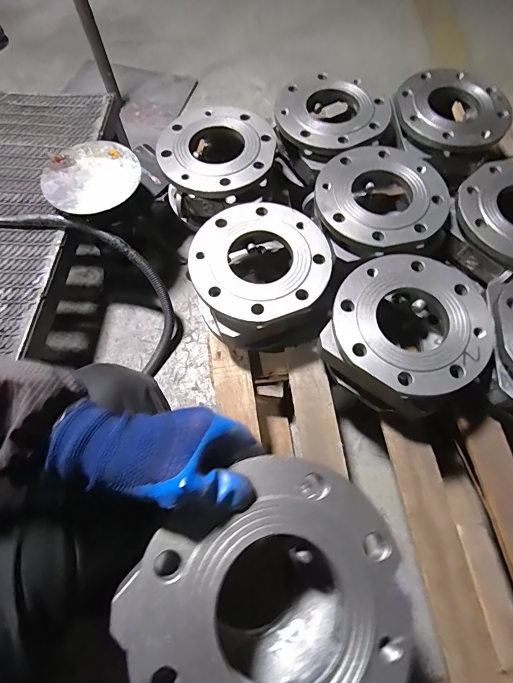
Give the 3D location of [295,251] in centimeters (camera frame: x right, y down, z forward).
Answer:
(5.9, -13.5, 54.6)

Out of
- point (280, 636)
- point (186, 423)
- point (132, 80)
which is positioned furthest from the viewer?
point (132, 80)

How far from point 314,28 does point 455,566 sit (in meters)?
1.447

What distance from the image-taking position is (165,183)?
73.8 centimetres

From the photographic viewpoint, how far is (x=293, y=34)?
1.123 meters

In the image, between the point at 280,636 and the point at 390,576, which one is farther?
the point at 280,636

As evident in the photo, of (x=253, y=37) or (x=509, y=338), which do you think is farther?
(x=253, y=37)

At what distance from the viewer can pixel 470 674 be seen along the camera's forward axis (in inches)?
18.03

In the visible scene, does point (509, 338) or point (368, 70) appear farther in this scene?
point (368, 70)

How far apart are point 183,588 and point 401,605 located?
173 mm

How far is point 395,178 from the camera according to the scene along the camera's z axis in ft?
1.989

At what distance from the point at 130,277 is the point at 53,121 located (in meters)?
0.344

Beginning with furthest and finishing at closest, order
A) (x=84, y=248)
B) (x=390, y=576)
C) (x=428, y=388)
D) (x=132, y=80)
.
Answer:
(x=132, y=80), (x=84, y=248), (x=428, y=388), (x=390, y=576)

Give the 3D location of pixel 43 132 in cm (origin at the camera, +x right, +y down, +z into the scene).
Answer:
(-43.1, -42.2, 73.3)

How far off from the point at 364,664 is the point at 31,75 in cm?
147.8

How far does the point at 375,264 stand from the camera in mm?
541

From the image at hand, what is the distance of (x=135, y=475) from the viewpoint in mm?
236

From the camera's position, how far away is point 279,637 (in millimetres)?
339

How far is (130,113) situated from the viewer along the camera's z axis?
1.004 m

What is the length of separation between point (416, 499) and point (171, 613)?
395 millimetres

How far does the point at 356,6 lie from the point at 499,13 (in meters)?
0.436

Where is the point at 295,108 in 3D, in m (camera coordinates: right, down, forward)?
(0.073, -0.436, 0.676)

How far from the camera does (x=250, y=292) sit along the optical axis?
0.525m
